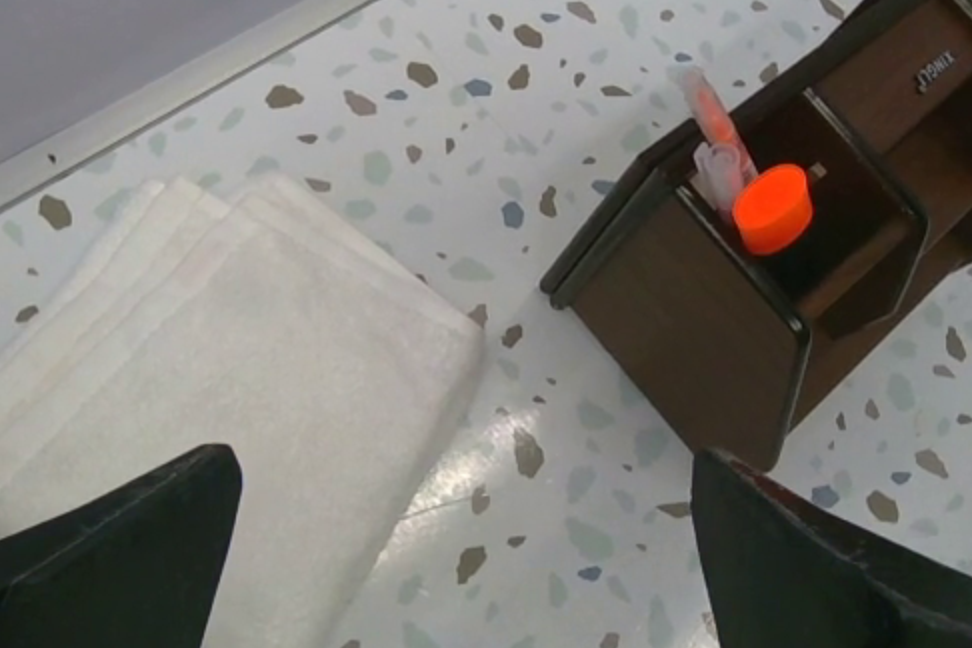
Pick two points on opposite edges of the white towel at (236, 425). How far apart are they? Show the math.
Physical size ≈ 16.6 cm
Opposite edges: (66, 324), (394, 519)
Size in the image = √((394 − 66)² + (519 − 324)²) = 382 px
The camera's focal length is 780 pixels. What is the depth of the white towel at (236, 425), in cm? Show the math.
Depth = focal length × physical size ÷ size in the image = 780 × 16.6 ÷ 382 = 33.9 cm
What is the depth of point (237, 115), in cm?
41.2
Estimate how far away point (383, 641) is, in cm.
34.2
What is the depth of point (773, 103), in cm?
29.2
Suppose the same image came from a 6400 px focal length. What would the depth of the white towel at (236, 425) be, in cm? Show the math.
Depth = focal length × physical size ÷ size in the image = 6400 × 16.6 ÷ 382 = 278.1 cm
